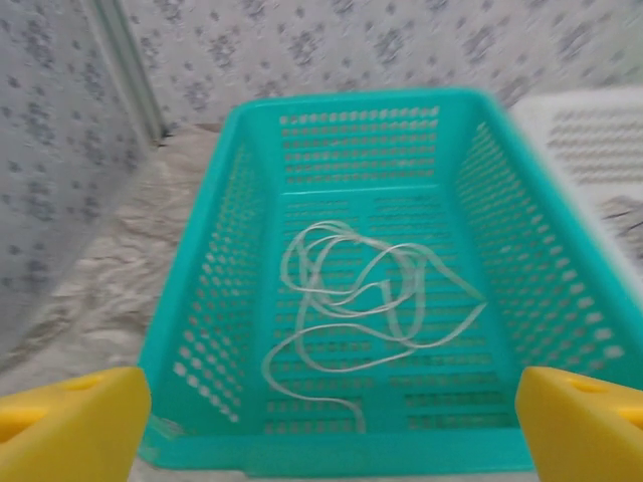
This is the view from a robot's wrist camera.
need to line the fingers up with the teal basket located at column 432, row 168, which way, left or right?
From what I can see, right.
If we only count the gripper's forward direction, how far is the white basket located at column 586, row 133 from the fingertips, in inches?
That'd be 13.0 inches.
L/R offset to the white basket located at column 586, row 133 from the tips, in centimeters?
25.2 centimeters right or so.
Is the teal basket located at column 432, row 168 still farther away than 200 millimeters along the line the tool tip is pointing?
Yes
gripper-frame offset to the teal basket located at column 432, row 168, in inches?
Move the gripper 4.4 inches right, 1.7 inches down and 14.3 inches forward.
